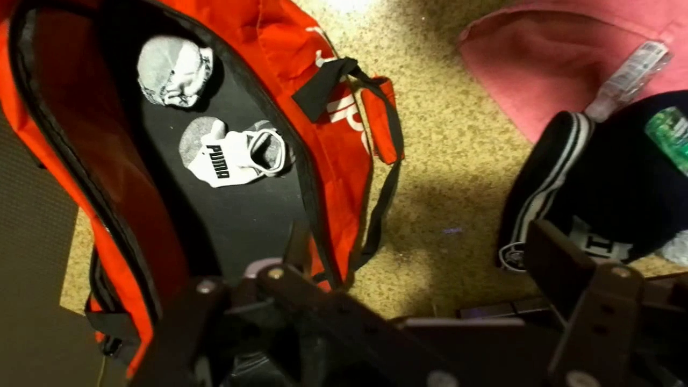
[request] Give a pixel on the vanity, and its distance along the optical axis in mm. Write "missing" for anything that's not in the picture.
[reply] missing
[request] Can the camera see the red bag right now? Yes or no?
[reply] Yes
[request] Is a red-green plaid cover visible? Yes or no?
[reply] No
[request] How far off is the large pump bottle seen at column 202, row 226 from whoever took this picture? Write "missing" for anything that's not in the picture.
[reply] missing
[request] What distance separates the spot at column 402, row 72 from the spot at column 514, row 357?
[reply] 450 mm
